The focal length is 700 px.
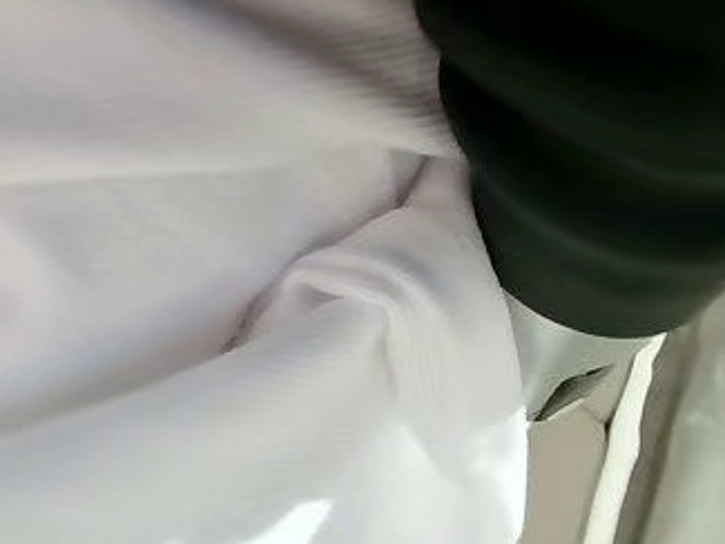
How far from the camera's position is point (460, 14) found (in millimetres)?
73

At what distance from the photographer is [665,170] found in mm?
70

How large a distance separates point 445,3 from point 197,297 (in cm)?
4.3

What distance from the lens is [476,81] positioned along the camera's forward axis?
79 millimetres

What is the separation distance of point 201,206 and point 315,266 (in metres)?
0.016

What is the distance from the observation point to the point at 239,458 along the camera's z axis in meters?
0.085

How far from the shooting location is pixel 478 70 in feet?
0.244

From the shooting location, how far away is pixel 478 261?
0.090 metres

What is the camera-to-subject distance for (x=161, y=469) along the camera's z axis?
8.2 centimetres

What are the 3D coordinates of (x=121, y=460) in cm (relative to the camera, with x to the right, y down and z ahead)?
(-2.9, 2.3, 8.1)

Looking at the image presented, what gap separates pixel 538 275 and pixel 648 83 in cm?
3.1

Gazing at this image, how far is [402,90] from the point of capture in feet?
0.261

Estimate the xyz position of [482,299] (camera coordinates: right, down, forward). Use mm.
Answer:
(15, 3, 90)

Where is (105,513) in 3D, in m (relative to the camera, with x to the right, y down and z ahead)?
(-0.031, 0.030, 0.081)

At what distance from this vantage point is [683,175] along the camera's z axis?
2.77 inches
